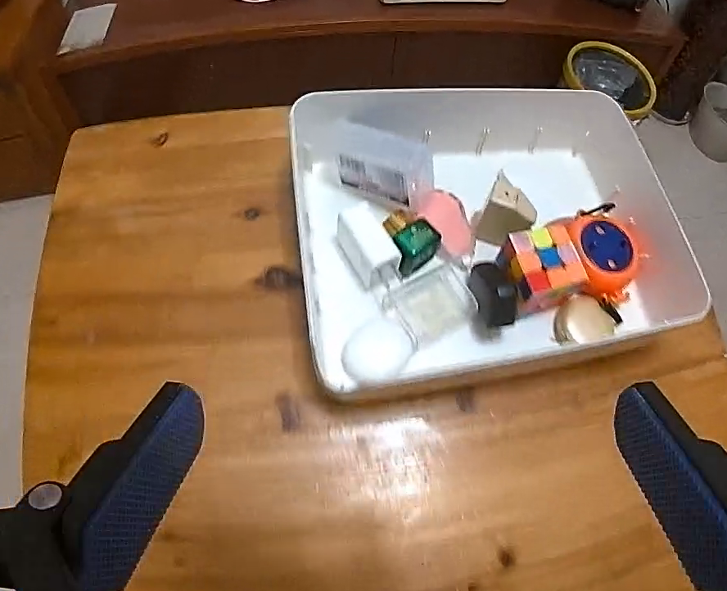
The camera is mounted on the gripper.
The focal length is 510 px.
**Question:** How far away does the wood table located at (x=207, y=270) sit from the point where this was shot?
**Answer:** 41.1 cm

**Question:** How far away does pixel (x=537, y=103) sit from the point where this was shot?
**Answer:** 42.4 cm

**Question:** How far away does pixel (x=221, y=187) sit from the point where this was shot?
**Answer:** 44.5 cm

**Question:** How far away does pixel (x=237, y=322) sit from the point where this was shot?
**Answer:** 39.5 cm

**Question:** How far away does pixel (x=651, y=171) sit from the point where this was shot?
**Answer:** 38.2 cm

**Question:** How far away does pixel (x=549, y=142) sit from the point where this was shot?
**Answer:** 47.6 cm

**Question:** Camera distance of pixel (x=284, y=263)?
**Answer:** 41.8 cm

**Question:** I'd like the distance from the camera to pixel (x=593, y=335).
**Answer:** 38.8 cm

